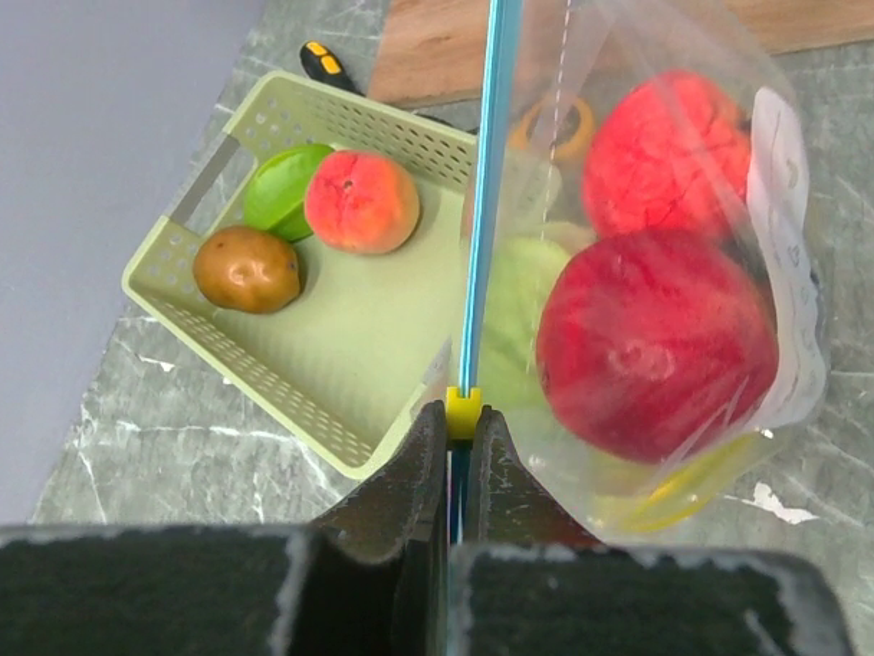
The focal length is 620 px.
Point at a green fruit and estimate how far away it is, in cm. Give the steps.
Pixel: (275, 193)
Opposite edges: (272, 232), (295, 147)
Apparent size = sqrt((295 - 272)^2 + (232 - 147)^2) = 88 px
Real size: about 6.9 cm
Depth = focal length * real size / apparent size = 620 * 6.9 / 88 = 48.6 cm
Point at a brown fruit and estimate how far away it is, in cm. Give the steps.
Pixel: (245, 265)
Opposite edges: (193, 269), (298, 269)
Apparent size = 298 - 193 = 105 px
Real size: about 7.7 cm
Depth = focal length * real size / apparent size = 620 * 7.7 / 105 = 45.5 cm
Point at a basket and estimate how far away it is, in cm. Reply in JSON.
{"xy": [338, 360], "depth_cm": 46.7}
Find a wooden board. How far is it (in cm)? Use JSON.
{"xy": [431, 46], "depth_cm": 53.0}
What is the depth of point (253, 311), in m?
0.48
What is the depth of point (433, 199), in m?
0.48
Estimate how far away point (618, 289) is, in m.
0.19
